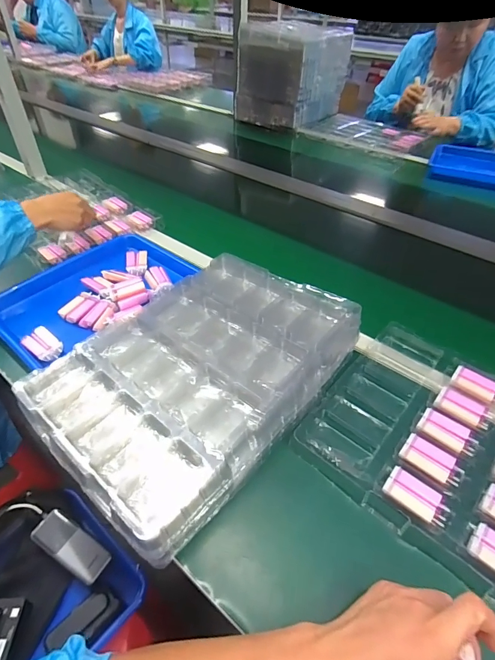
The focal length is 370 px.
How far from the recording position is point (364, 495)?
439mm

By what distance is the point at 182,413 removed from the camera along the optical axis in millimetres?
472

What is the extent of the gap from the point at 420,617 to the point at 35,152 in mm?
1308

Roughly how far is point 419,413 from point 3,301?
708 millimetres

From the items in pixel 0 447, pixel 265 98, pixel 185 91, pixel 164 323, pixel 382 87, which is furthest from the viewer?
pixel 185 91

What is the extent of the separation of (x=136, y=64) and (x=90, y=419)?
2613 mm

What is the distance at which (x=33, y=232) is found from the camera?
68.8cm

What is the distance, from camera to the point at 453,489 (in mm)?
443

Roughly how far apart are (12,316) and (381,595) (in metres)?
0.695

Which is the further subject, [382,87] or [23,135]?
[382,87]

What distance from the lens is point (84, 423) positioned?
0.455 metres

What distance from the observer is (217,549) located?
52.2cm

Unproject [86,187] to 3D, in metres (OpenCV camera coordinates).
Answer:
(-0.457, -0.404, 1.059)

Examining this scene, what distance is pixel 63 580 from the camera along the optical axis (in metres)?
0.594

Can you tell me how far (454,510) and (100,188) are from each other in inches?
42.51

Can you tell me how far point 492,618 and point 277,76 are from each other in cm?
161.8

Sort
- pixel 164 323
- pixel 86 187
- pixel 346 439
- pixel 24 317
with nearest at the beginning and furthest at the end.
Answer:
1. pixel 346 439
2. pixel 164 323
3. pixel 24 317
4. pixel 86 187

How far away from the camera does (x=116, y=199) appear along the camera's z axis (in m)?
0.963

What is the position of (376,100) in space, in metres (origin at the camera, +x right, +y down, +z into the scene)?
(0.580, -1.035, 1.678)

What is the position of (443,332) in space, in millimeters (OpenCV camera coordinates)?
(522, 6, 992)

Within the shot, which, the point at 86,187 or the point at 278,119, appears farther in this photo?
the point at 278,119

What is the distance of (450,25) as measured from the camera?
1.368 meters

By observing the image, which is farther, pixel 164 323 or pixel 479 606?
pixel 164 323
